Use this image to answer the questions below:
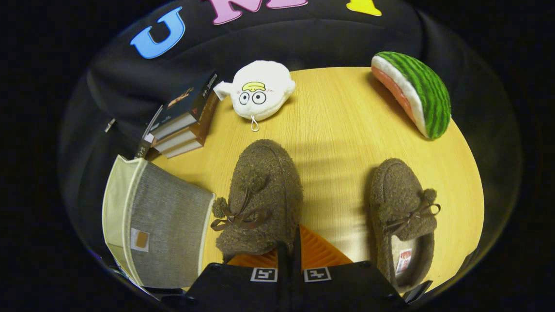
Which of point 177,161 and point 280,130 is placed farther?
point 177,161

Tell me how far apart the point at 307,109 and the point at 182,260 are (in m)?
0.46

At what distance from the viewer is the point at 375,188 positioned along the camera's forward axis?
18.0 cm

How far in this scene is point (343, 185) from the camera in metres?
0.24

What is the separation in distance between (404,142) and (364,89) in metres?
0.22

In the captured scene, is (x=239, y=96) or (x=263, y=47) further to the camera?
(x=263, y=47)

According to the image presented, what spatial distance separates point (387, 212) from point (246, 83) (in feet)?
1.23

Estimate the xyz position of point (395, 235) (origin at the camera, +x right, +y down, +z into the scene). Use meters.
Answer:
(0.139, 0.109, 0.127)

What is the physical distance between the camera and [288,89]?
0.34 meters

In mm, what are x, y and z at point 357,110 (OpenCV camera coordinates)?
(182, -125, 320)

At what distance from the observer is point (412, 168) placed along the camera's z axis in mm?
207

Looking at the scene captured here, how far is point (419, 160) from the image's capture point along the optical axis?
0.679ft

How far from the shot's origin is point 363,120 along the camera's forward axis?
299 millimetres

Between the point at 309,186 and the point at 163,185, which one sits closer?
the point at 163,185

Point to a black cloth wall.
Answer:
(122, 74)

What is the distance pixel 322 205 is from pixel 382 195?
0.10 metres

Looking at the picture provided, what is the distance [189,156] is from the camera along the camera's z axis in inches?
15.71

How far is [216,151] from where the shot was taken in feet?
1.24
